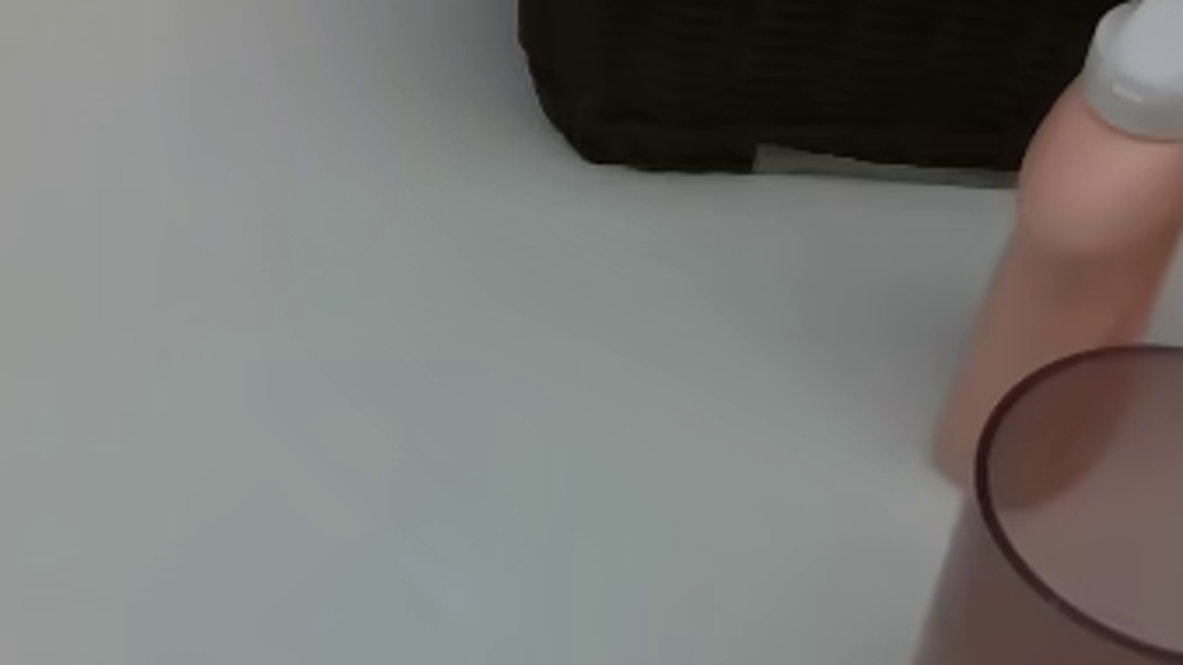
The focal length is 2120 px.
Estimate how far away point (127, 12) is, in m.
0.551
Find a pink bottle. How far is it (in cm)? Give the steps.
Pixel: (1090, 215)
Opposite edges: (1018, 195), (1171, 263)
Apparent size = √((1171 − 1018)² + (263 − 195)²) = 167 px
Physical size ≈ 3.4 cm
Depth = focal length × physical size / apparent size = 2120 × 3.4 / 167 = 43.2 cm
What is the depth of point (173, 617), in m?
0.442
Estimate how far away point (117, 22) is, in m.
0.549
